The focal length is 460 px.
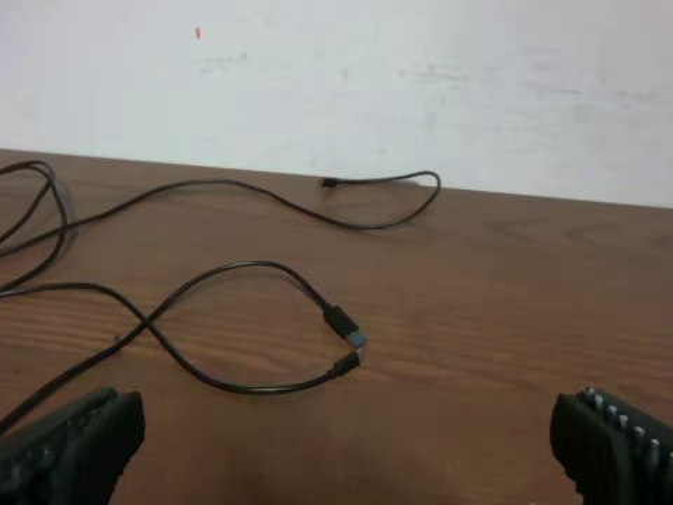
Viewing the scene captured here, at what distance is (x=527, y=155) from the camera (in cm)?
57.8

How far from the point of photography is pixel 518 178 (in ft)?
1.951

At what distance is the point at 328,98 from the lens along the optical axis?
561mm

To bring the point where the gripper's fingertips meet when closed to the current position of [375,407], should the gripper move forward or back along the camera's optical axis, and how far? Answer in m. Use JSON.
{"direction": "forward", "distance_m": 0.202}

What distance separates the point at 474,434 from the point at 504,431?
0.067ft

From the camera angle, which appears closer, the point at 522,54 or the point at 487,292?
the point at 487,292

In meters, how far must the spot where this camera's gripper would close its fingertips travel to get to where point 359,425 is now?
0.204

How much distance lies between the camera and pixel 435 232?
507 millimetres

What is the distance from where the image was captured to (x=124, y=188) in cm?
54.9

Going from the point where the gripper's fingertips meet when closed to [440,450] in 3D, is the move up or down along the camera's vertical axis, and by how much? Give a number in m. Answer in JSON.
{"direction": "down", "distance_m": 0.086}

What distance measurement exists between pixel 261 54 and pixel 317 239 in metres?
0.240

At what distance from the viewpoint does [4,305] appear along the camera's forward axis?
35.9 cm

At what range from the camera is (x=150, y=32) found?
539mm

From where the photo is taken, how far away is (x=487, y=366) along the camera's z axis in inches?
13.18

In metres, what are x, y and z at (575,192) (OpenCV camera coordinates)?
(0.321, -0.080, 0.600)

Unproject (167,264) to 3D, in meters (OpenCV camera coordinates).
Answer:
(-0.154, 0.011, 0.421)

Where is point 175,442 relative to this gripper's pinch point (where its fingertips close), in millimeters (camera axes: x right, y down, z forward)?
(-96, 77, 172)

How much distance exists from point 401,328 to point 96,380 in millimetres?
221

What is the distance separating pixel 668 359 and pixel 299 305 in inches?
11.84

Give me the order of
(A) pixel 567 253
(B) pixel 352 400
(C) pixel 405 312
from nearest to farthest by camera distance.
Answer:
(B) pixel 352 400, (C) pixel 405 312, (A) pixel 567 253

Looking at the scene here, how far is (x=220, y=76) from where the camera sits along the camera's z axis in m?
0.557

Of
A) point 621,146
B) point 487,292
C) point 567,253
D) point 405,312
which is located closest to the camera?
point 405,312

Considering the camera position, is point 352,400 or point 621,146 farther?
point 621,146

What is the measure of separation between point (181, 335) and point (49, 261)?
0.537ft

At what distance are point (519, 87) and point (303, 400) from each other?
1.473 ft

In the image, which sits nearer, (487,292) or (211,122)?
(487,292)

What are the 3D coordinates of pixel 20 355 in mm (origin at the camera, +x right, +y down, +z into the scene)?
(-217, 71, 317)
